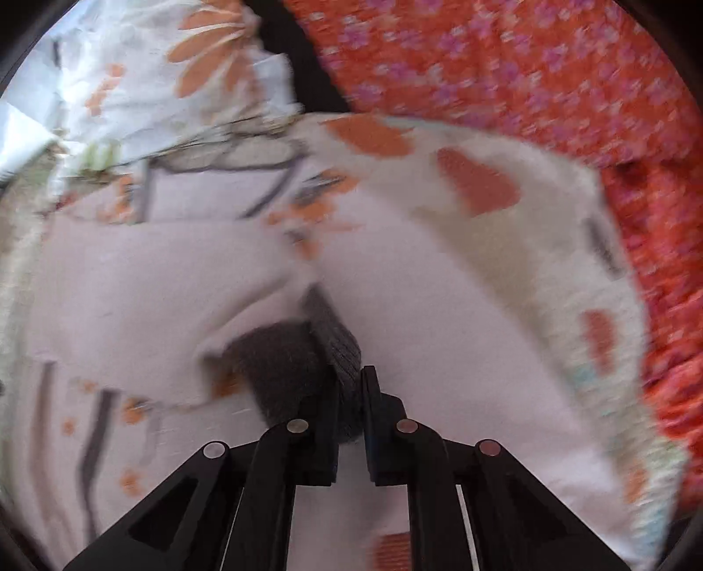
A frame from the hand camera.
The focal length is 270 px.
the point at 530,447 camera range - 12.4 centimetres
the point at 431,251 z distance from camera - 17.3 centimetres
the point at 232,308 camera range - 14.5 centimetres
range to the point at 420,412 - 12.9 centimetres
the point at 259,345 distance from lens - 13.1 centimetres
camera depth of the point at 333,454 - 6.9 centimetres
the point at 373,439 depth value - 7.6 centimetres
